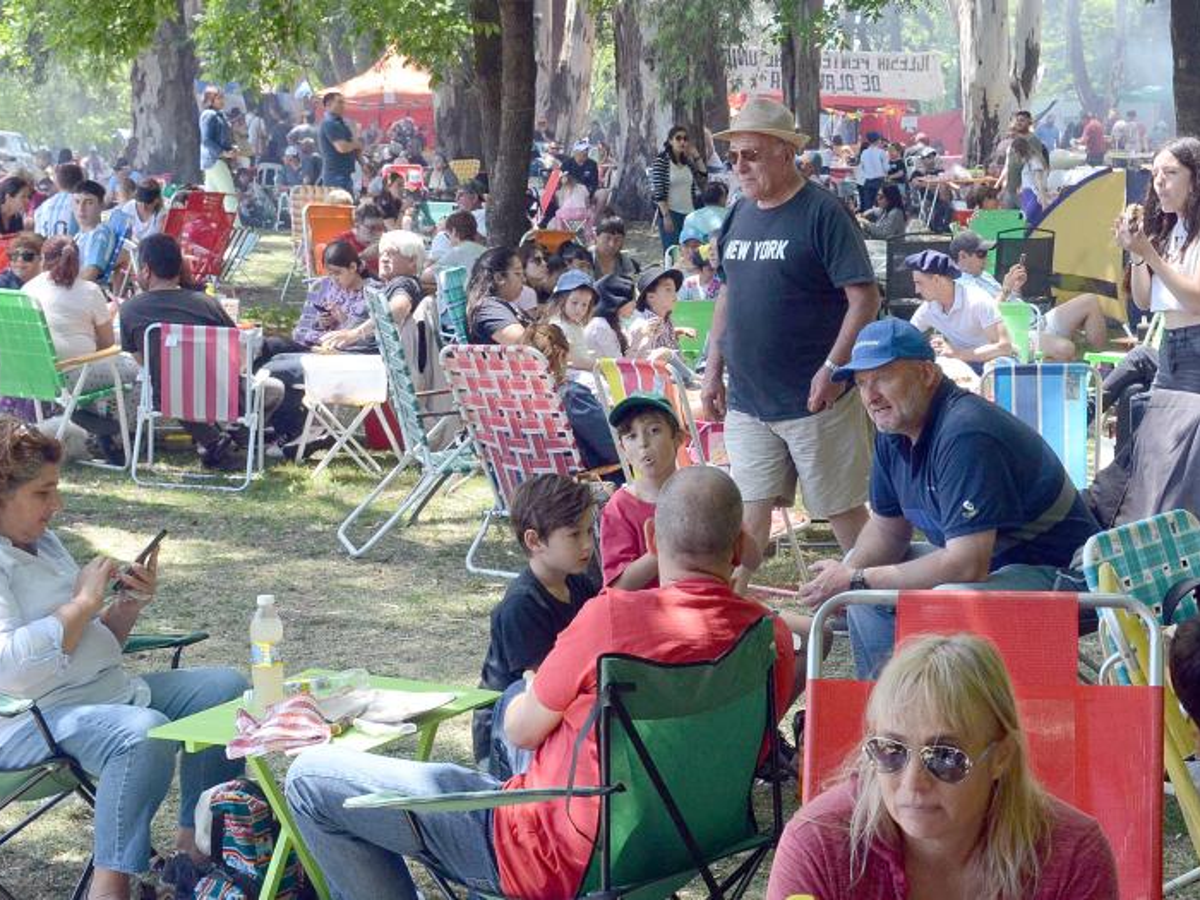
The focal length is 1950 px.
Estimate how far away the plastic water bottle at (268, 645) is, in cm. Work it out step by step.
Opposite edges: (265, 594), (268, 709)
Actual size ≈ 23.8 cm
Size in pixels = √((268 − 265)² + (709 − 594)²) = 115 px
Distance = focal length × actual size ÷ size in pixels = 1950 × 23.8 ÷ 115 = 403.6 cm
